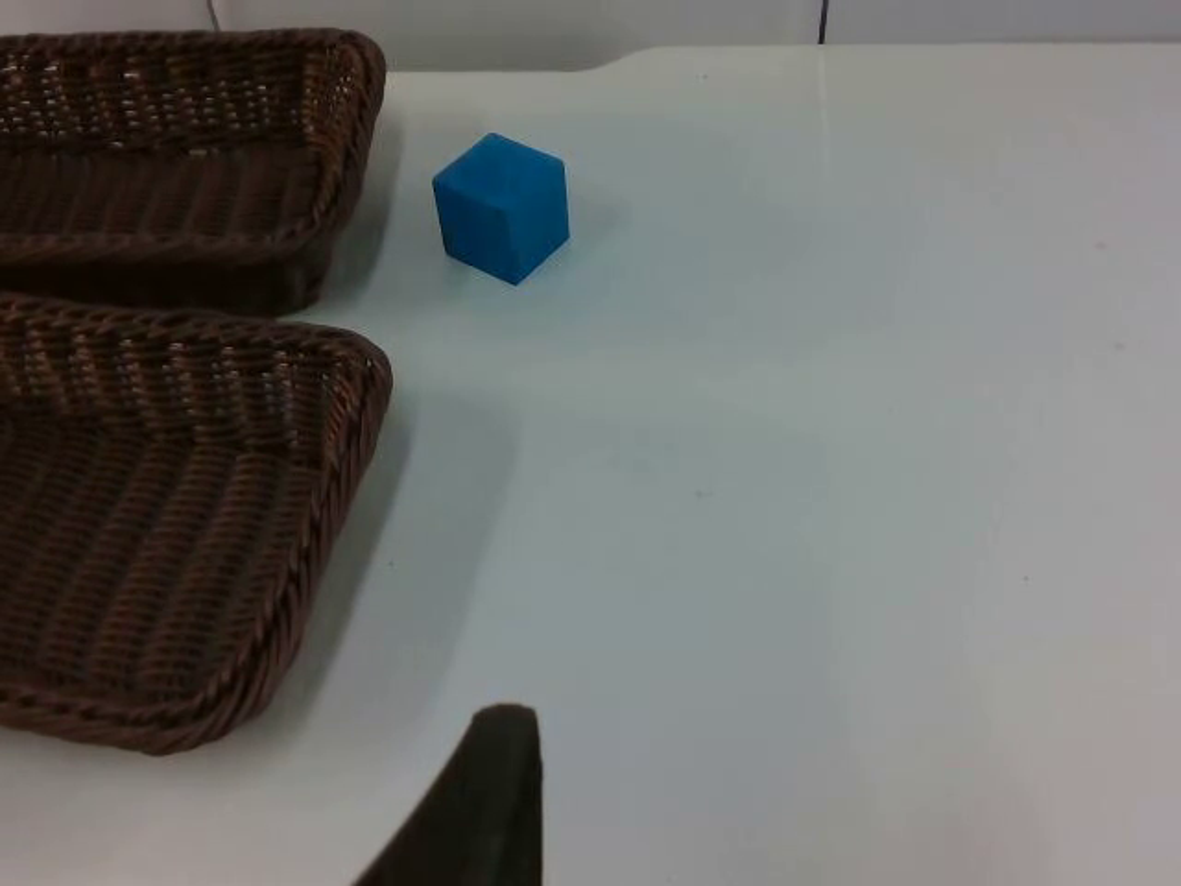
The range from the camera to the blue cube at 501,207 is 55.2 cm.
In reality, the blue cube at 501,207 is 7.9 cm wide.
